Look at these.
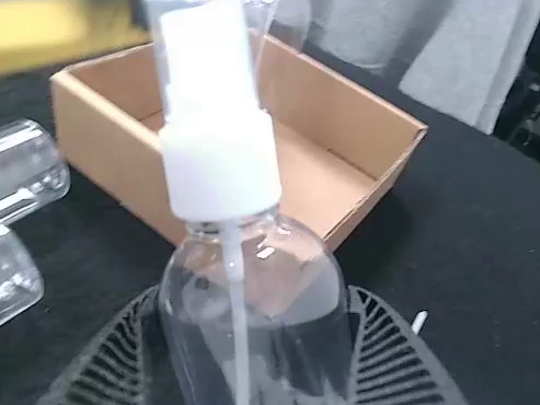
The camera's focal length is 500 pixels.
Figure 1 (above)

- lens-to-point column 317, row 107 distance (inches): 13.1
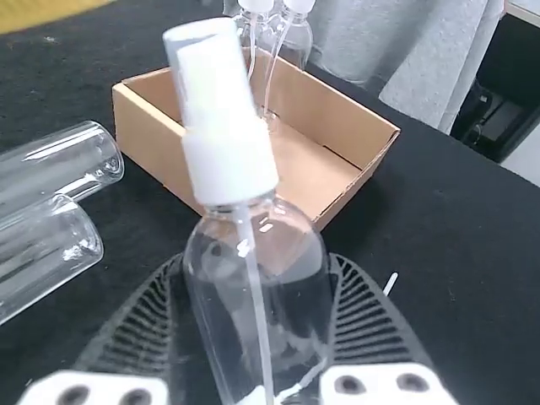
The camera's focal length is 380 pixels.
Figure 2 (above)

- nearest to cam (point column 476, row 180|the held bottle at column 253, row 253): held bottle at column 253, row 253
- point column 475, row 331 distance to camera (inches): 9.4
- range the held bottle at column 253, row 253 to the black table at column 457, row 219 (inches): 10.1
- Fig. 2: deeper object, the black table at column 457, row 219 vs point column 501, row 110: point column 501, row 110
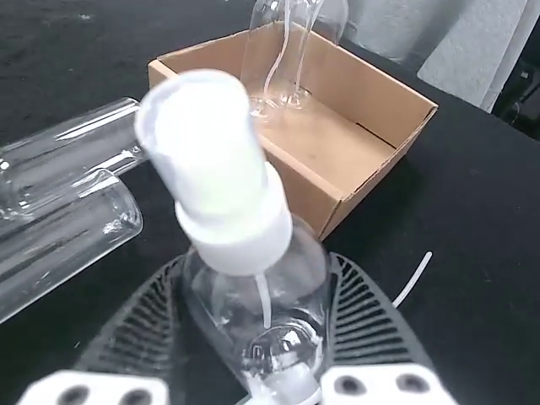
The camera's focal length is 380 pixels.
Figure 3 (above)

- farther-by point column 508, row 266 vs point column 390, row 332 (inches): 6.5
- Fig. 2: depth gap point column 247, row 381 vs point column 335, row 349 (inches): 0.9
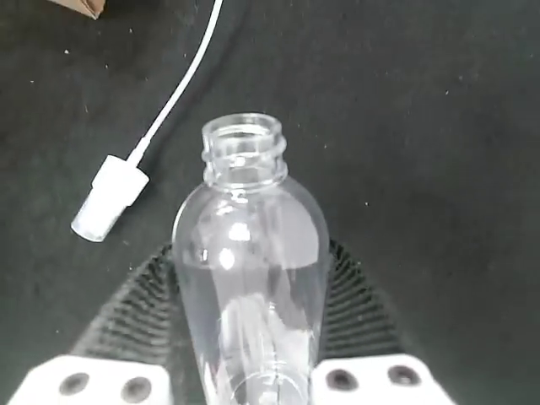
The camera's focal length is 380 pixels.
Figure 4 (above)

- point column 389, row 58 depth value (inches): 8.4
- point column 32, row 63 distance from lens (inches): 7.8
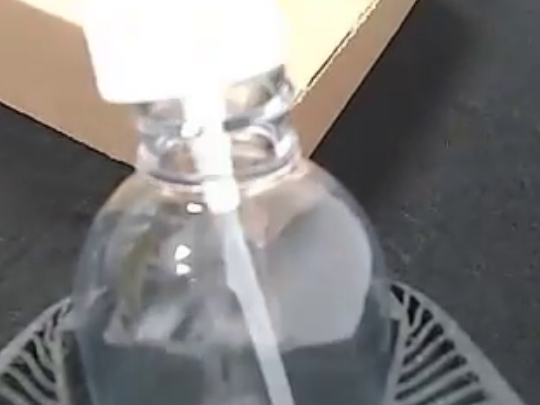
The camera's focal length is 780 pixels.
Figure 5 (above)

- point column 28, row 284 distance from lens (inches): 8.6
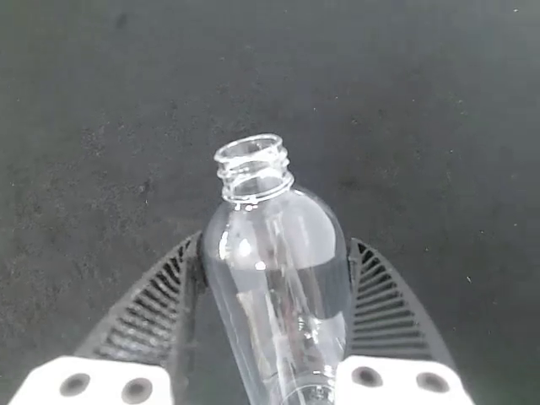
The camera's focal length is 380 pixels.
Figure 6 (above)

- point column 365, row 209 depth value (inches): 10.7
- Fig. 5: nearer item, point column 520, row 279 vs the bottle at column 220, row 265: bottle at column 220, row 265
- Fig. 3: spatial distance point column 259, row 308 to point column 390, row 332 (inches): 1.3
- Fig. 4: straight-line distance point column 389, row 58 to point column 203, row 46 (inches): 4.0
